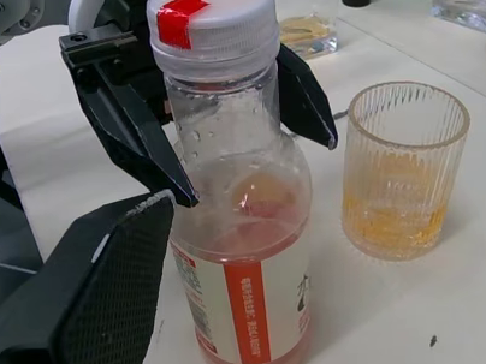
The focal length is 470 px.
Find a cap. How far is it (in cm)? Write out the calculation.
Position in the image: (213, 27)
Edges: (150, 35), (276, 19)
Apparent span = √((276 − 150)² + (35 − 19)²) = 127 px
True span ≈ 3.6 cm
Distance from the camera = focal length × true span / apparent span = 470 × 3.6 / 127 = 13.3 cm
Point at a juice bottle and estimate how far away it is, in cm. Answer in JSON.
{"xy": [239, 245], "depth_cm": 17.3}
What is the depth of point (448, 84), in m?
0.458
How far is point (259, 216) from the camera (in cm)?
17.1
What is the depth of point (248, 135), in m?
0.156
